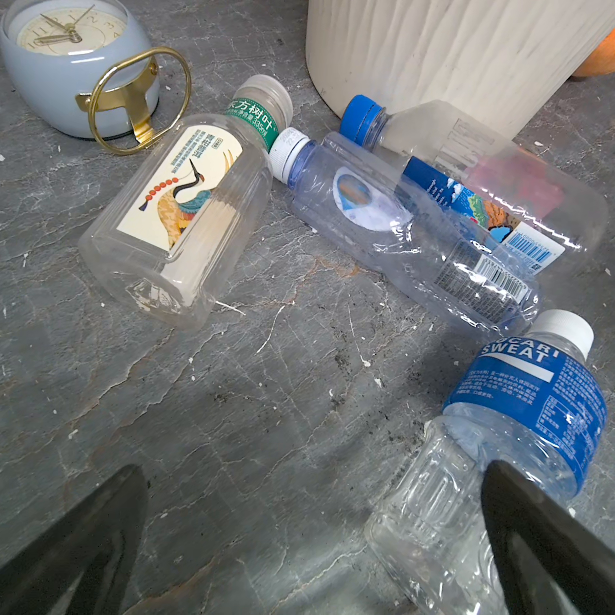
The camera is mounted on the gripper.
Suppose the crane-label bottle at [176, 213] was accidentally set down in the blue-labelled bottle at [527, 393]'s spot. To return it, should it go left or right in this view? Answer: Left
Scanning the photo from its left edge to its right, does the centre come before or after the crane-label bottle at [176, 213]? Answer: After
To centre the blue-labelled bottle at [527, 393] in a zoomed-in view, which direction should the image itself be dragged, left or right? Answer: Left
